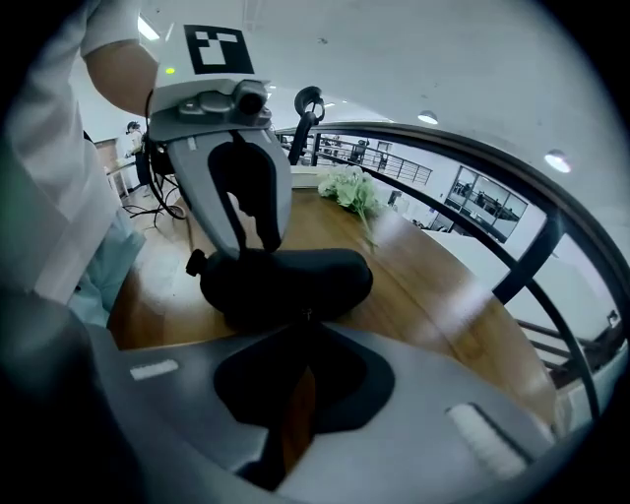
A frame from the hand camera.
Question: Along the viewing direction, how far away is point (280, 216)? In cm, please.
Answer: 12.0 cm

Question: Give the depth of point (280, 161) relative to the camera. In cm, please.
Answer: 12.4 cm

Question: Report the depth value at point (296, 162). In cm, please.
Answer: 66.6 cm

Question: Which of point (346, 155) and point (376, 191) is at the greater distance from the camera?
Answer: point (346, 155)

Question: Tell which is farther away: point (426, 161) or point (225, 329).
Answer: point (426, 161)

